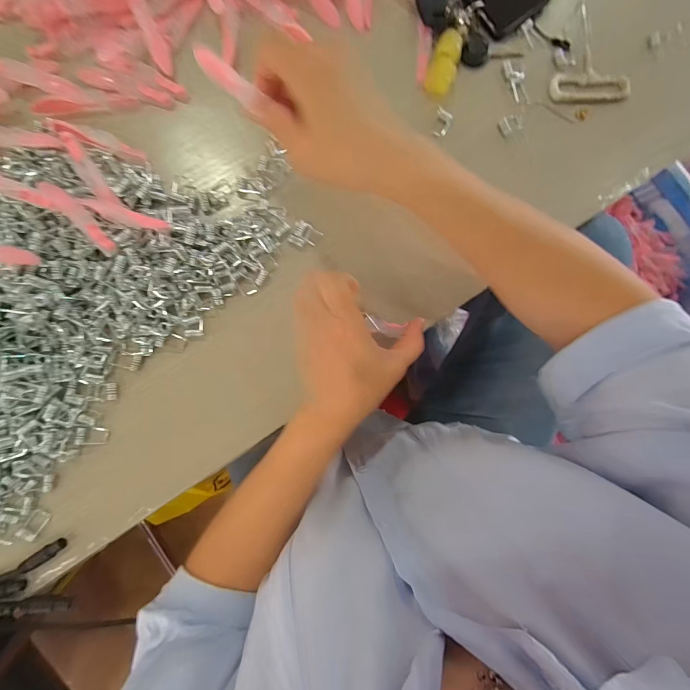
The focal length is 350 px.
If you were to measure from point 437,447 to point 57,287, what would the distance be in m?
0.328

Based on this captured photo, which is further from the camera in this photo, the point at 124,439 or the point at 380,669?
the point at 124,439

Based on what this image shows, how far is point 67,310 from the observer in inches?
10.70

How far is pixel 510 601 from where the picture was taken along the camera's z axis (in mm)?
189

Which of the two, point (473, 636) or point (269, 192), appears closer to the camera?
point (473, 636)

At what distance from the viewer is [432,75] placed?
0.319 metres

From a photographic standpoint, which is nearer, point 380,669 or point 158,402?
point 380,669

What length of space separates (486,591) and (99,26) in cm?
50.2

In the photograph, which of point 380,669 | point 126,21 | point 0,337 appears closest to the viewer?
point 380,669

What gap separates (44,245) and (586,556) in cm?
40.9

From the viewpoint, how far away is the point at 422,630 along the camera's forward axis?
0.184 meters

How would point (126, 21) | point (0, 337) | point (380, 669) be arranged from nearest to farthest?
1. point (380, 669)
2. point (0, 337)
3. point (126, 21)

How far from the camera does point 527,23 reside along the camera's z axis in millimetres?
335

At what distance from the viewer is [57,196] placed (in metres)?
0.264

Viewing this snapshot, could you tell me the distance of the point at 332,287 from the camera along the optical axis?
0.253 m

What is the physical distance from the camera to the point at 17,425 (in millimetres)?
262

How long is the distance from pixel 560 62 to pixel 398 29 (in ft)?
0.532

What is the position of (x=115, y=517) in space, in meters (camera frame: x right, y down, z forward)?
(-0.189, 0.142, 0.286)

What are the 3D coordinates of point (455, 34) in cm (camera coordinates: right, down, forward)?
(9.9, -27.9, 31.3)

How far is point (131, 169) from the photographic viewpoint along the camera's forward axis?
0.284 meters

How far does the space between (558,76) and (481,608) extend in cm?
44.9

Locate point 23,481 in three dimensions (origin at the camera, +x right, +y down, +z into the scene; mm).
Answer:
(-251, 107, 271)

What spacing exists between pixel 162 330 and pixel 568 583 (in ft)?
1.041
